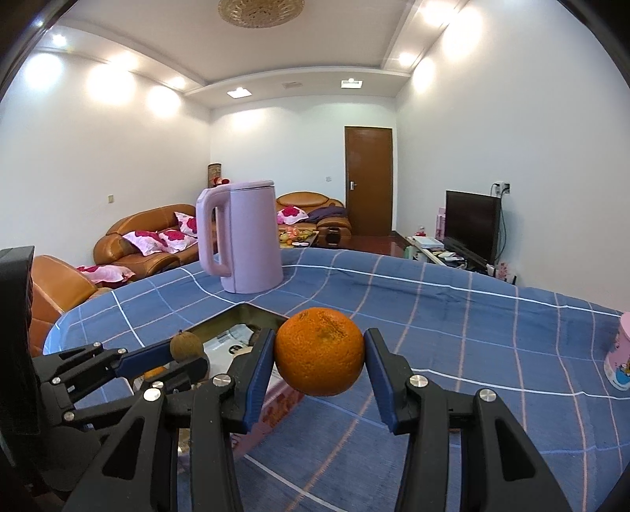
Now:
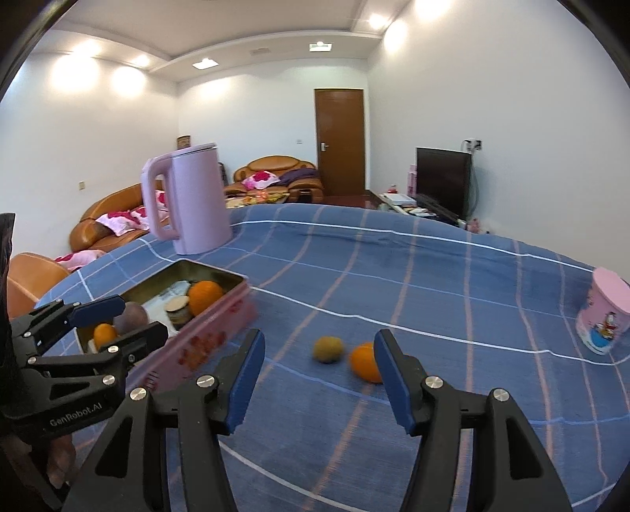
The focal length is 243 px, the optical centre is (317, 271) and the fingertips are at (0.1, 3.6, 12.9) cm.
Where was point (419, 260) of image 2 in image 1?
[473, 314]
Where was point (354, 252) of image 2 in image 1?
[414, 305]
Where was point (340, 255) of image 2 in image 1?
[400, 307]
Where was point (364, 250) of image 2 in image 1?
[422, 304]
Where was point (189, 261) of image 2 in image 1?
[250, 304]
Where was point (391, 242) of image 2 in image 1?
[448, 296]
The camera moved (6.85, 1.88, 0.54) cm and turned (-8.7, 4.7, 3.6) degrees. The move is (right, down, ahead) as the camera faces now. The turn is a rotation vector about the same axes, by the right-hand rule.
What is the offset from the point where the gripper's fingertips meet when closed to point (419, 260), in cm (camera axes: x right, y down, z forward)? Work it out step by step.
In image 1: (473, 314)
Lens distortion: too large to triangulate
Depth by eye: about 33.5 cm
Right of the camera: about 15.0 cm
Down from the camera: about -1.6 cm
Offset = (right, down, depth) - fingertips = (15.0, -1.6, 33.5) - (0.1, 3.6, 12.9) = (14.9, -5.2, 20.6) cm
Between the fingers? no
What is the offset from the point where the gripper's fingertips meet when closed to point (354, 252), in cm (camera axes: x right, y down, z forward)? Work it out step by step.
In image 1: (414, 305)
Lens distortion: too large to triangulate
Depth by eye: about 37.6 cm
Right of the camera = (x - centre x) * depth / focal length = (354 - 317) * 37.6 / 243 = 5.7 cm
Down from the camera = (y - centre y) * depth / focal length = (252 - 271) * 37.6 / 243 = -2.9 cm
Offset = (right, down, depth) - fingertips = (5.7, -2.9, 37.6) - (0.1, 3.6, 12.9) = (5.6, -6.5, 24.7) cm
Between the fingers? no
